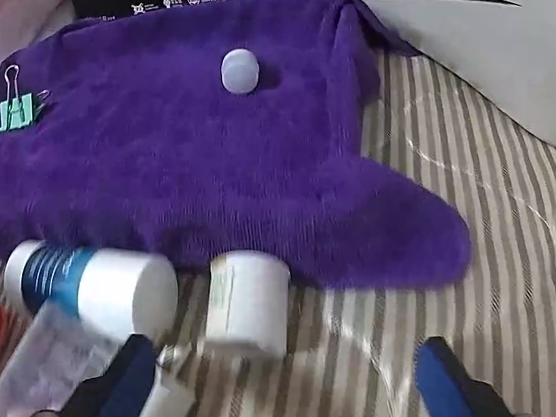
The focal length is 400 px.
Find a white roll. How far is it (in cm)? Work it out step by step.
Location: (246, 320)
Opposite edges: (209, 301), (287, 305)
Size in the image = sqrt((287 - 209)^2 + (305 - 301)^2) = 78 px
Physical size ≈ 2.7 cm
Distance = focal length * physical size / size in the image = 400 * 2.7 / 78 = 13.8 cm
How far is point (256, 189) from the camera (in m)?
0.190
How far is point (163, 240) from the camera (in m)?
0.151
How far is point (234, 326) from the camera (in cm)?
12.8
